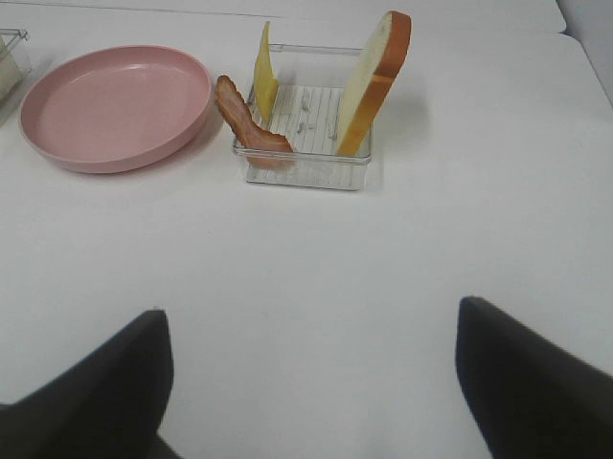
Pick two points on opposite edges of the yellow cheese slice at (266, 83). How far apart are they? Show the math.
True span ≈ 10.6 cm
Endpoints: (266, 22), (266, 122)
Apparent span = 122 - 22 = 100 px
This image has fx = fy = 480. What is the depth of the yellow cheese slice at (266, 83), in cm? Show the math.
Depth = focal length × true span / apparent span = 480 × 10.6 / 100 = 50.9 cm
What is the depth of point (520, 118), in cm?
53.9
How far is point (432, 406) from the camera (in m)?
0.338
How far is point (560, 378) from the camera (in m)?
0.081
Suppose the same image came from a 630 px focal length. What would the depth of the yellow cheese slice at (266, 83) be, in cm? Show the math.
Depth = focal length × true span / apparent span = 630 × 10.6 / 100 = 66.8 cm
